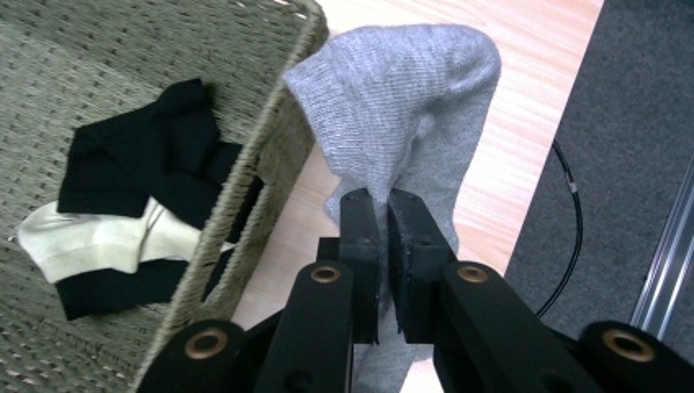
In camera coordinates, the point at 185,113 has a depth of 27.0 centimetres.
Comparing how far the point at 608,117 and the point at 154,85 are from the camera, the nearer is the point at 154,85.
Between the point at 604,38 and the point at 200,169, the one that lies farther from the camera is the point at 604,38.
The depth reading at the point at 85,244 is 25.7 centimetres.
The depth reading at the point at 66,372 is 23.6 centimetres.
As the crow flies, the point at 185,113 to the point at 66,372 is 19.5 centimetres.
